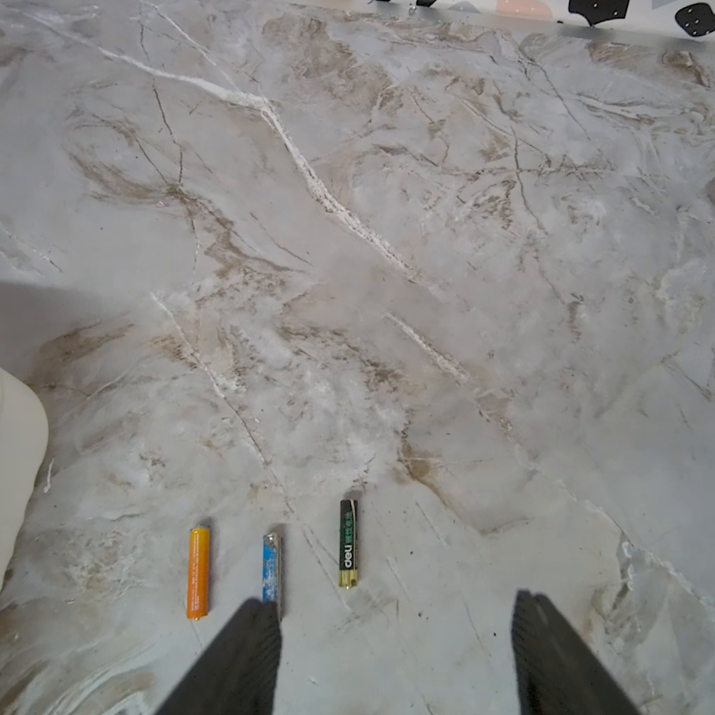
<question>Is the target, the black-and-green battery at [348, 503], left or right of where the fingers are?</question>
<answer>left</answer>
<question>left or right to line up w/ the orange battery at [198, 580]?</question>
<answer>left</answer>
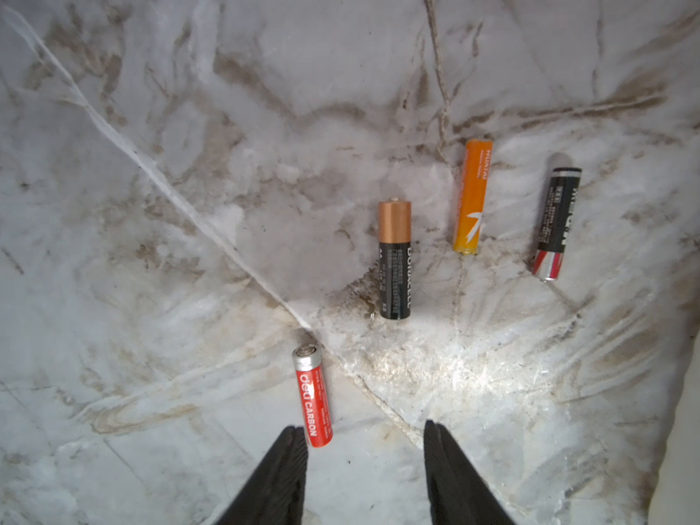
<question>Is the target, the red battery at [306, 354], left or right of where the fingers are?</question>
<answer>left</answer>
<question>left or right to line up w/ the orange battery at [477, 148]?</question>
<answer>right</answer>
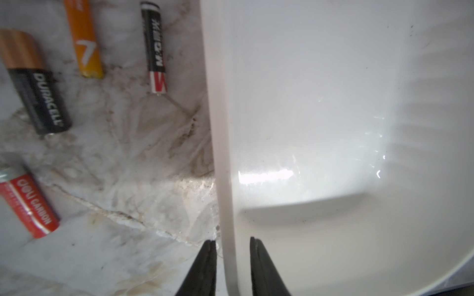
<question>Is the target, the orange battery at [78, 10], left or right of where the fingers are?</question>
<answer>left</answer>
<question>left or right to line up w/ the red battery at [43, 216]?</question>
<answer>left</answer>
